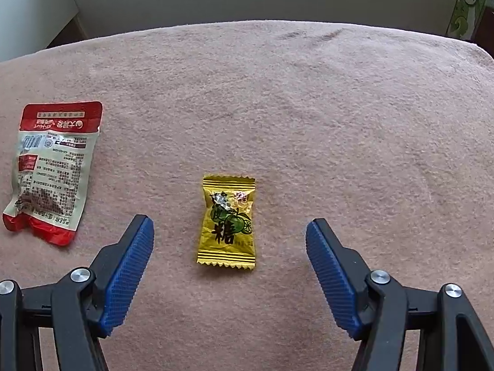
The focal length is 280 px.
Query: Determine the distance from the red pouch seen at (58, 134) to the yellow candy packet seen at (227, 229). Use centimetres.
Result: 13.4 centimetres.
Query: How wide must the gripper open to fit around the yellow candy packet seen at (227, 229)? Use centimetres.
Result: 2.4 centimetres.
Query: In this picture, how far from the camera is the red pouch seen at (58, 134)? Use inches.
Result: 6.6 inches.
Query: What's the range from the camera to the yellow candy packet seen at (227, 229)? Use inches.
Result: 5.1 inches.
